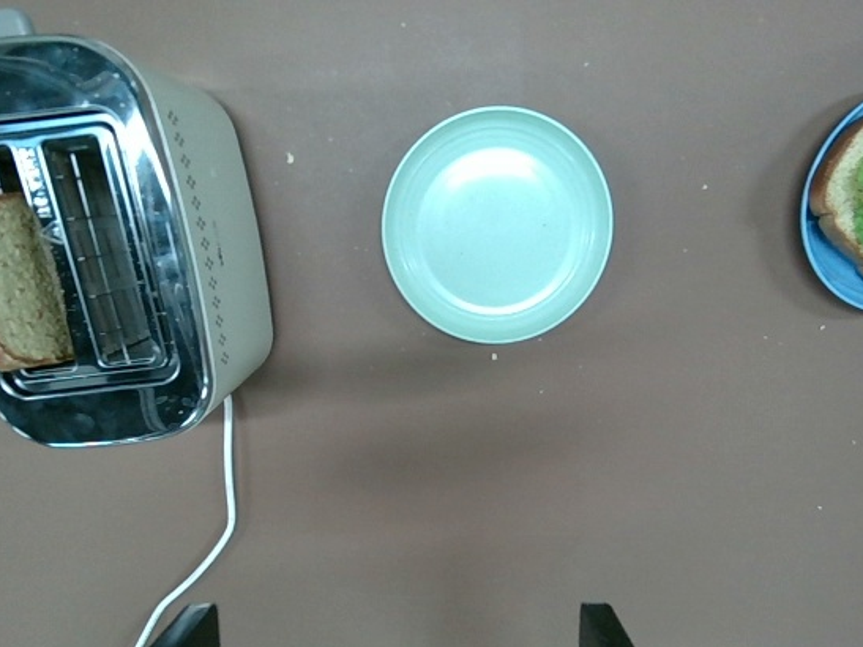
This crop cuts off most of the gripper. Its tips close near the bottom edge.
[INFO] camera depth of the toaster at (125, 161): 36 cm
[INFO] the mint-green plate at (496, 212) distance along gripper axis: 39 cm
[INFO] the mint-green plate left-right relation to gripper: right
[INFO] required lateral move for the toaster: left
